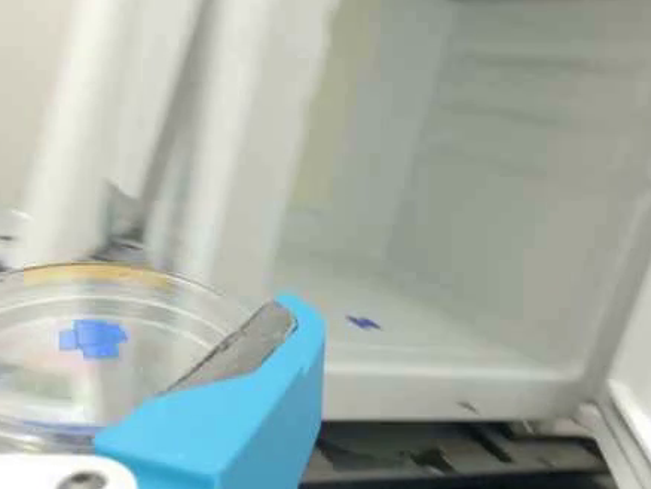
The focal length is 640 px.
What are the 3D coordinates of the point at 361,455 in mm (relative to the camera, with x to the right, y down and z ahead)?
(22, 128, 393)

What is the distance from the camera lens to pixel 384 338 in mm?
454

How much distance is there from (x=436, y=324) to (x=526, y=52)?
24.6 cm

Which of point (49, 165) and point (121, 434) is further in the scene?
point (49, 165)

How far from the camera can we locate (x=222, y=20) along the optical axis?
292 millimetres

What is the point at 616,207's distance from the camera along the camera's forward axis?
477 millimetres

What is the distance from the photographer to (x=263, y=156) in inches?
12.25

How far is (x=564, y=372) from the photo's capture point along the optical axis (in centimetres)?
48.1

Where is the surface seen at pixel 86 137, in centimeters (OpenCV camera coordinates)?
(-11.3, -5.1, 30.4)

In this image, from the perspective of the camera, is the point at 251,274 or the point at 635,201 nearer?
the point at 251,274

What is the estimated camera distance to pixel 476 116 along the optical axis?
60.4 cm

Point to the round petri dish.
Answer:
[63,366]

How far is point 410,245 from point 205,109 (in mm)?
389

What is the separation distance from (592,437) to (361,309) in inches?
7.77

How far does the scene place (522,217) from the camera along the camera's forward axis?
548mm

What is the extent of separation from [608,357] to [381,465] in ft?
0.66

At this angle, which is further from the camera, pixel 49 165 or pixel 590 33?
pixel 590 33

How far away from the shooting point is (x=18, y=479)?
0.06 meters
